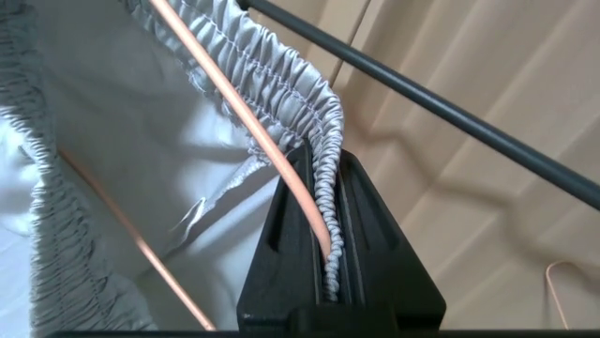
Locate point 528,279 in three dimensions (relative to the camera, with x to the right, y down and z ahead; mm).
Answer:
(389, 185, 506)

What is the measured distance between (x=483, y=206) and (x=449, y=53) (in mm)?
255

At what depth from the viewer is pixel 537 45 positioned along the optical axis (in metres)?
0.40

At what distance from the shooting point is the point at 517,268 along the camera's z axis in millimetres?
510

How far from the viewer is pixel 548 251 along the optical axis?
0.48 metres

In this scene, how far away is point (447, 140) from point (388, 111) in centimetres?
10.9

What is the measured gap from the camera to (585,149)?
41.5 centimetres

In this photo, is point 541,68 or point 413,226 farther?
point 413,226

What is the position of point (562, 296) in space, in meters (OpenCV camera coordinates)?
(0.431, 0.206, 0.489)

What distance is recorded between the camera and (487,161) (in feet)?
1.58

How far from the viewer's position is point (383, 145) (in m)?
0.56

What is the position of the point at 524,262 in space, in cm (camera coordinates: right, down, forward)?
(37.8, 15.5, 50.1)

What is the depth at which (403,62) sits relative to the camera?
19.59 inches

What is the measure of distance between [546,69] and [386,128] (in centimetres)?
23.4

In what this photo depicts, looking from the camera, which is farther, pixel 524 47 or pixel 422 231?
pixel 422 231

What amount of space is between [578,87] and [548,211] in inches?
7.20

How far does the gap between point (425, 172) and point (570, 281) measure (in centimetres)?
27.5

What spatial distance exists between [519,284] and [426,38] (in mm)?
443

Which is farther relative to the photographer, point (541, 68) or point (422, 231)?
point (422, 231)

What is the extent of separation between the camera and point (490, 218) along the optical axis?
507mm

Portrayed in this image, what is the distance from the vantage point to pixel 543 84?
417mm
